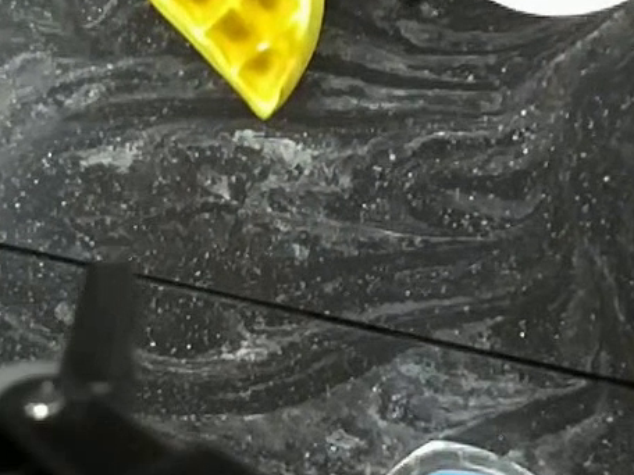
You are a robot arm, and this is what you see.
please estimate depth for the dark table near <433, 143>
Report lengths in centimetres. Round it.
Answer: It's about 50 centimetres away.
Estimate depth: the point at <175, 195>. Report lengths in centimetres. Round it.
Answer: That's 52 centimetres.
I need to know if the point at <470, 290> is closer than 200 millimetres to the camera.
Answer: no
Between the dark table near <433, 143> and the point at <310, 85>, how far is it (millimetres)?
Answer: It's about 66 millimetres.
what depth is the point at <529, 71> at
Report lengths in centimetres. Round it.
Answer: Depth: 49 centimetres.
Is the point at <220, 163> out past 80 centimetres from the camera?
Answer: no
